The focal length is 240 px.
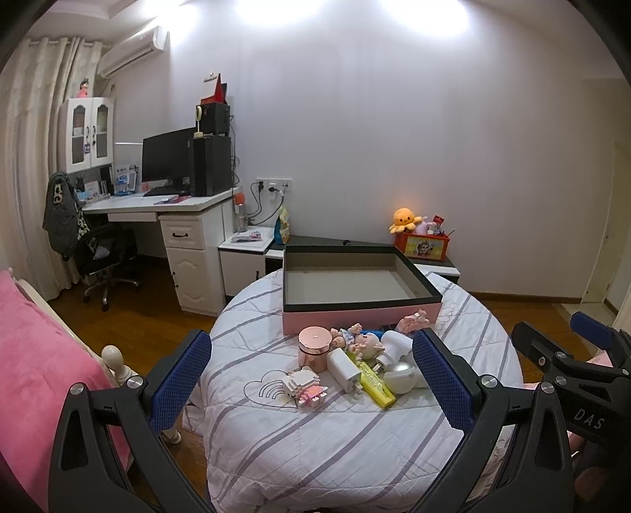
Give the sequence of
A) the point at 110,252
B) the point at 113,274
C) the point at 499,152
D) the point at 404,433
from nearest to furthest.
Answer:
the point at 404,433
the point at 499,152
the point at 110,252
the point at 113,274

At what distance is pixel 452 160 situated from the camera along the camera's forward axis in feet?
4.36

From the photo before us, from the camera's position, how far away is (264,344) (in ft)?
1.15

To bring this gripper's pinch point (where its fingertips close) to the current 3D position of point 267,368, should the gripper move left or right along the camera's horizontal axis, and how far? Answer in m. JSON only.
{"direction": "left", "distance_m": 0.057}

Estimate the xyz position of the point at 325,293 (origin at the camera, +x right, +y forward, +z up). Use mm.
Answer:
(31, 488, -68)

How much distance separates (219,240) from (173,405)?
4.740 ft

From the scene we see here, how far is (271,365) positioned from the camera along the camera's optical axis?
0.31 metres

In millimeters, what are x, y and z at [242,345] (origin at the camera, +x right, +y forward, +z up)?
(-102, 346, -131)

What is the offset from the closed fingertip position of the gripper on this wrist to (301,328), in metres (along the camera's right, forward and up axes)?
(-0.014, 0.244, -0.074)

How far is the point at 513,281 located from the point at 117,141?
385.3 cm

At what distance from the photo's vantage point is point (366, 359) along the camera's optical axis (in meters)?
0.33

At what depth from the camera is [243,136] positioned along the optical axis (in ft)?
4.83

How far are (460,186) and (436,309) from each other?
141.2 centimetres

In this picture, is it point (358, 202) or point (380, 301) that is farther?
point (358, 202)

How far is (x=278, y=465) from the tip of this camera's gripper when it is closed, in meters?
0.19

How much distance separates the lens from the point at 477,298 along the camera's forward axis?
1674 millimetres

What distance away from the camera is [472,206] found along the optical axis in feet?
4.67

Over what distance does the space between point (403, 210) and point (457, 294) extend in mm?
1014

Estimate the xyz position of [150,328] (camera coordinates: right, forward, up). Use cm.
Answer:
(-101.5, 126.8, -44.0)

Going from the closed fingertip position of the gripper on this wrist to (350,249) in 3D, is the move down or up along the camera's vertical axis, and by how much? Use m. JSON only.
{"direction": "up", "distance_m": 0.060}

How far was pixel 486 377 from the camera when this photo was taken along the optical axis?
0.204 feet

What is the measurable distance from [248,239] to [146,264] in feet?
4.46

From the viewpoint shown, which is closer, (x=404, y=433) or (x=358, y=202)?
(x=404, y=433)

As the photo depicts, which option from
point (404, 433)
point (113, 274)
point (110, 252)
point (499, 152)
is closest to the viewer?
point (404, 433)

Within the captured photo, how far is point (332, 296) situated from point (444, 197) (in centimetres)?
139.5

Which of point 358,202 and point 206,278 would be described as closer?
point 206,278

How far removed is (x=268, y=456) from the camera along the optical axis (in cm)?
19.3
